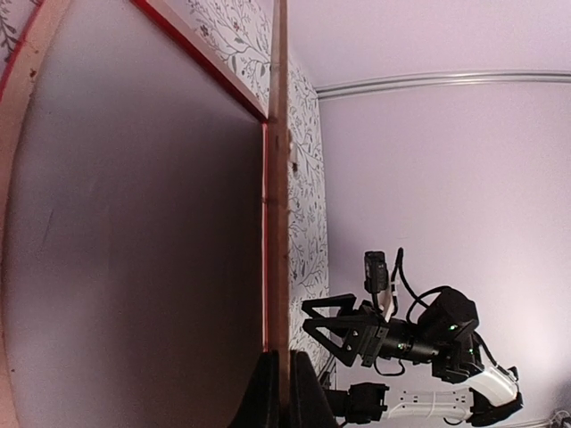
So how far away from us is the point at (191, 253) in this picture? -> 9.7 in
In this picture, how far from the camera is the point at (305, 53)? -> 25.1 in
Estimate the true distance between the point at (104, 236) and the point at (105, 49). -> 5.0 in
what is distance of the point at (512, 137) to the camera -> 25.7 in
